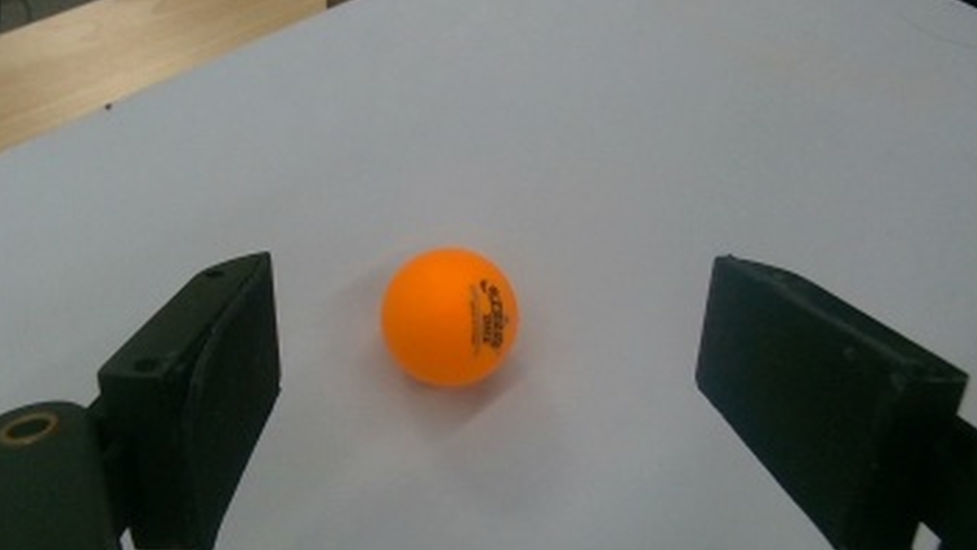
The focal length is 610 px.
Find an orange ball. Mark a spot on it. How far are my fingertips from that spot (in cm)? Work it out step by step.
Where the fingertips would meet: at (481, 295), depth ≈ 11.2 cm
Orange ball: at (450, 305), depth ≈ 16.3 cm
Forward = object depth - fingertip depth = 16.3 - 11.2 = 5.1 cm
Right of the fingertips ≈ -0.4 cm
Down from the fingertips ≈ 0.4 cm
Distance = sqrt(forward^2 + right^2 + down^2) = sqrt(5.1^2 + (-0.4)^2 + 0.4^2) = 5.1 cm
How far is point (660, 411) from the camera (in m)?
0.191
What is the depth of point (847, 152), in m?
0.261
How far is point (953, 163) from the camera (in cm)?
26.1
